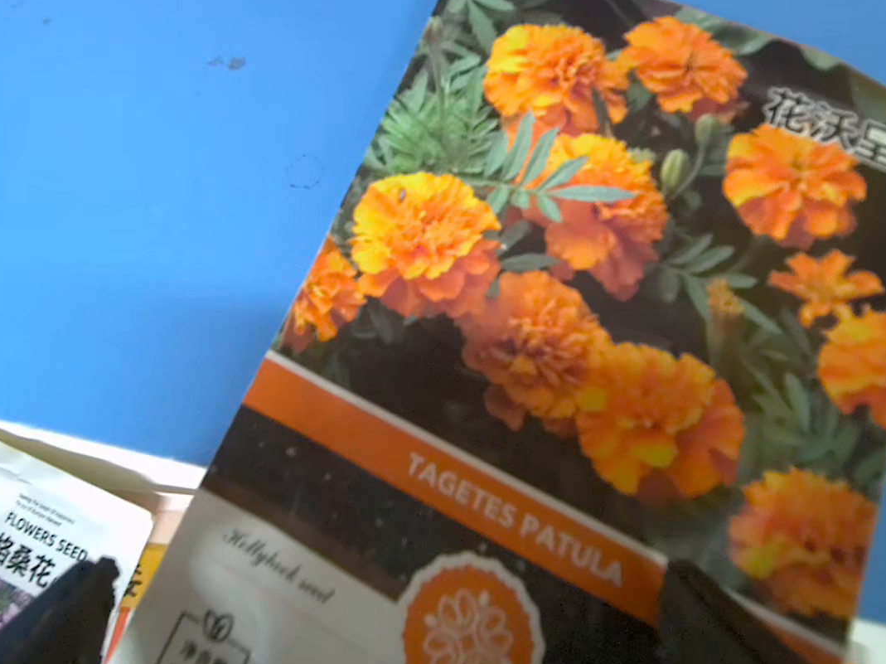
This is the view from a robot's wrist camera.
With respect to the fingers, the seed bag at pixel column 613, row 297 is located on the right.
Along where the gripper points, the separation between its tips and the seed bag at pixel column 613, row 297 is 0.037 m.
In the gripper's camera frame, the direction toward the seed bag at pixel column 613, row 297 is up.
